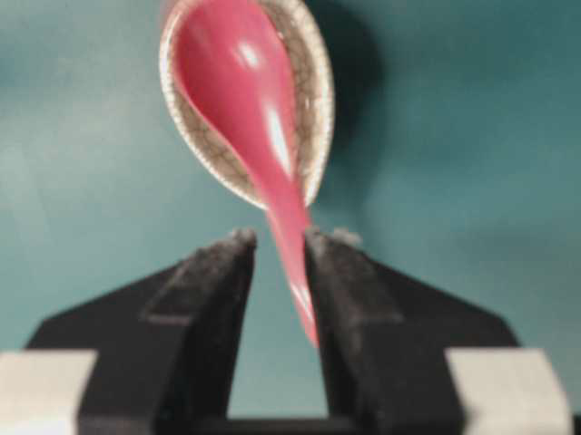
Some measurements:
[request] How far off is point (x=122, y=368) from whoever took this picture? Tell me briefly.
[reply] Close to 76mm.
[request] Depth of point (x=466, y=251) from the viewer? Tell me briefly.
[reply] It's about 223mm away.
[request] Between point (x=503, y=228) and point (x=137, y=241), how far is it? Tell me briefly.
[reply] Around 150mm, point to point.
[request] Range to point (x=115, y=198)? Tell me briefly.
[reply] It's 254mm away.
[request] How far is point (x=449, y=231) from where the picture was taken? Tell me briefly.
[reply] Looks like 223mm.
[request] Which of point (x=137, y=241) and point (x=152, y=363) is at the front, depth-wise? Tell me briefly.
[reply] Point (x=152, y=363) is in front.
[request] Distance of point (x=503, y=228) from the lens? Tell me briefly.
[reply] 219mm, roughly.
[request] Let me check the distance from point (x=115, y=198) to point (x=466, y=251). Tell me briefly.
[reply] About 147mm apart.
